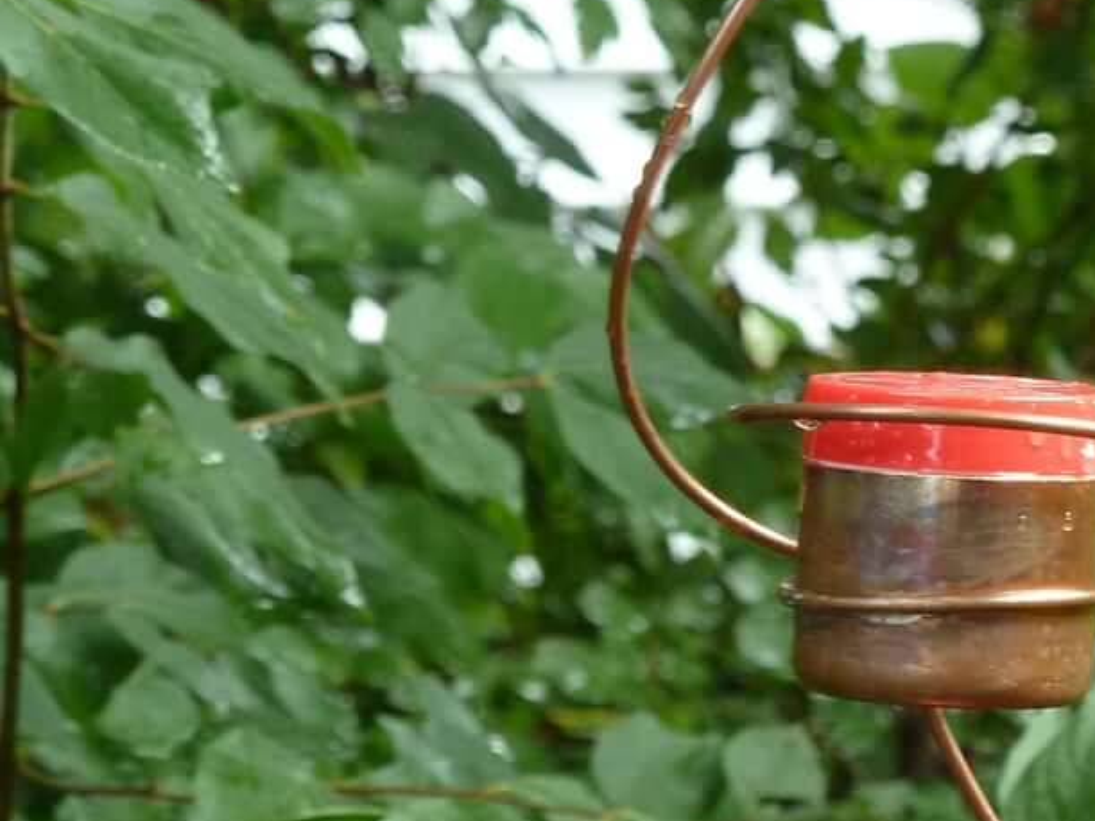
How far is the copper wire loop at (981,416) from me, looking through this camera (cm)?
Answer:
56.5 centimeters.
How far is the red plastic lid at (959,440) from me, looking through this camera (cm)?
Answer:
57.3 centimeters.
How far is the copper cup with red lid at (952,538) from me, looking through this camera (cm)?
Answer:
57.1 centimeters.
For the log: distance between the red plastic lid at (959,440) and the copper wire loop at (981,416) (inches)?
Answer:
0.3 inches.
